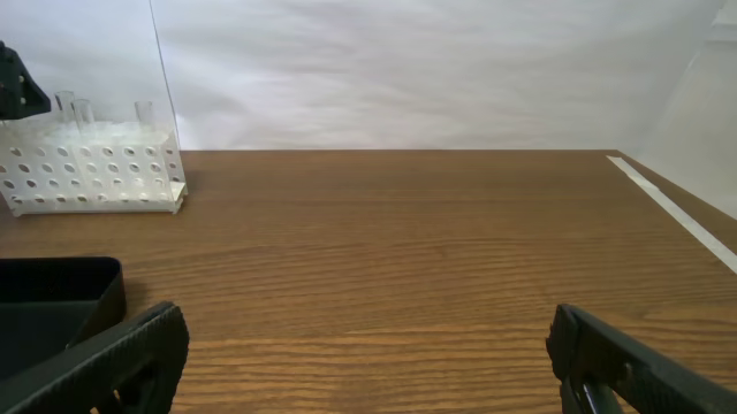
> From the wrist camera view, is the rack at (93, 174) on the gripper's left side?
Yes.
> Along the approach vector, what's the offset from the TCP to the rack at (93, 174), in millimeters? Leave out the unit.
297
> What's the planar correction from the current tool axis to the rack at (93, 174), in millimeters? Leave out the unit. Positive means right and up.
-302, -84
